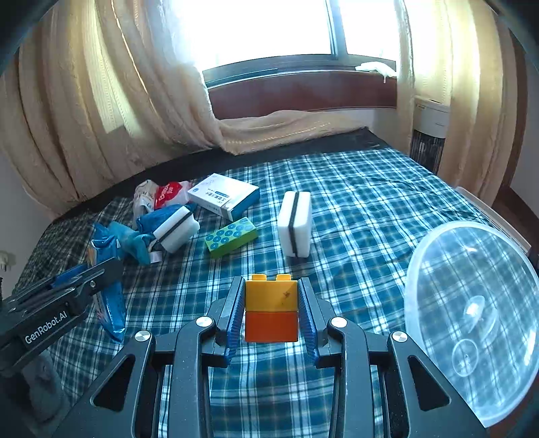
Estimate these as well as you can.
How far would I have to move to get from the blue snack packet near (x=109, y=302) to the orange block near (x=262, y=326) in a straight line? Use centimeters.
It comes to 12.2 centimeters.
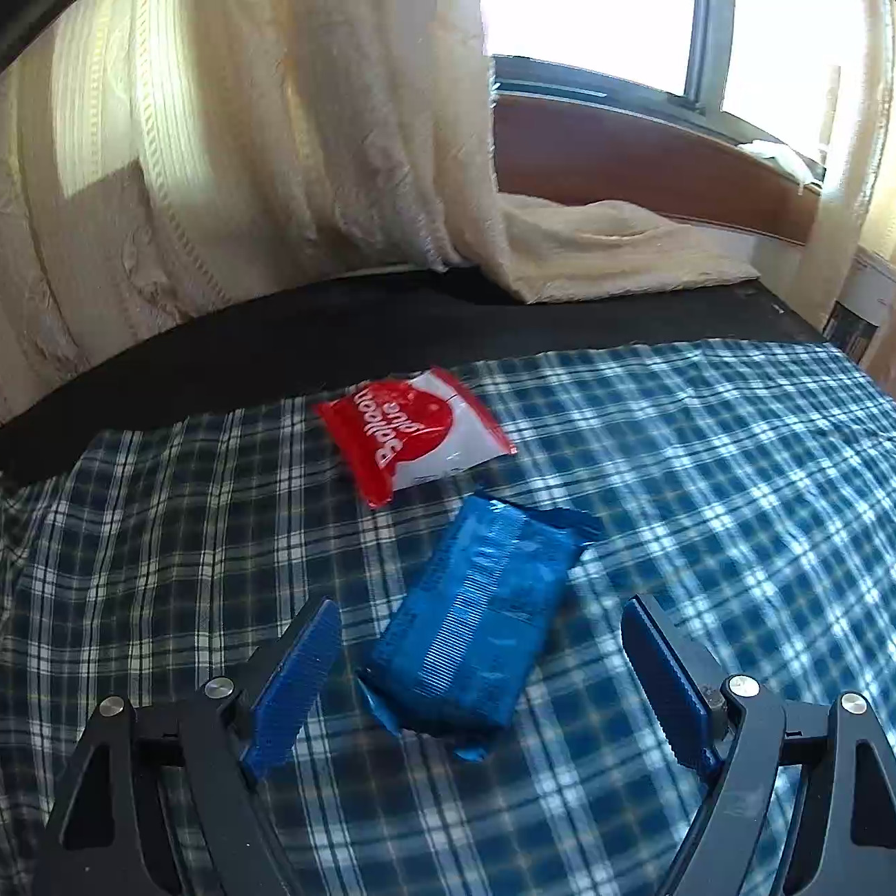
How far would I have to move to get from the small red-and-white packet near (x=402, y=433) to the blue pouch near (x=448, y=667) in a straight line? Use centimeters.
It comes to 9.5 centimeters.
